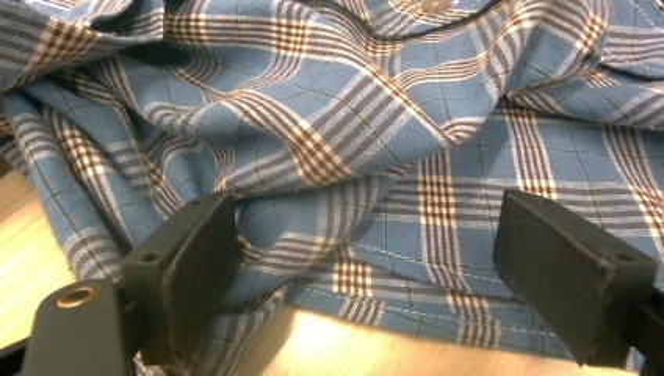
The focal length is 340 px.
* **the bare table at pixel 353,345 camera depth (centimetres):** 9.3
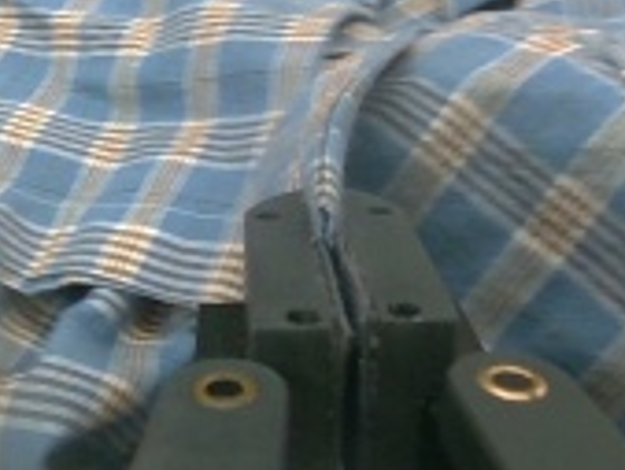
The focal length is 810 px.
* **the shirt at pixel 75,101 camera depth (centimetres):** 26.5
